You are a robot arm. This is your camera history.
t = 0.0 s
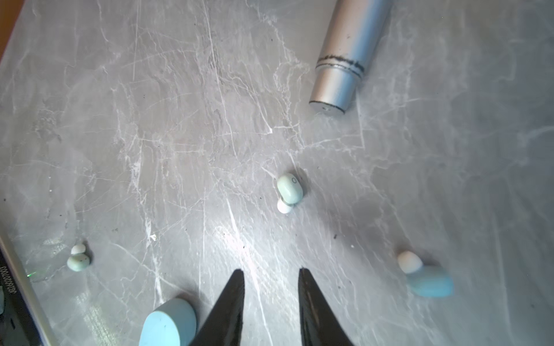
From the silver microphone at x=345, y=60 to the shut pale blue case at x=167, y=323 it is 21.8 cm.
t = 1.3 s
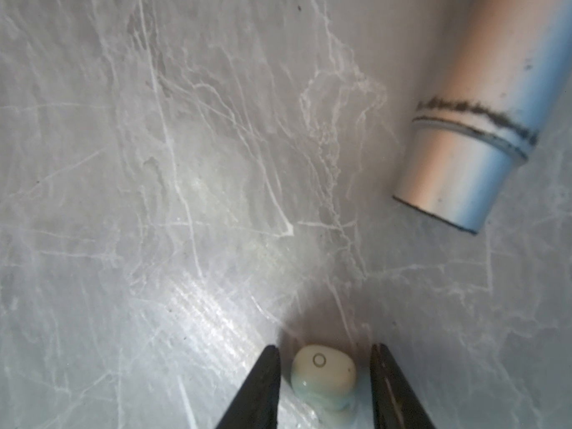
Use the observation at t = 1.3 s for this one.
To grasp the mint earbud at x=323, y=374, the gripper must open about 2.2 cm.
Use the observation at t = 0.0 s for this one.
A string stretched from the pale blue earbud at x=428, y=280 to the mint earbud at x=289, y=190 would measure 9.3 cm.
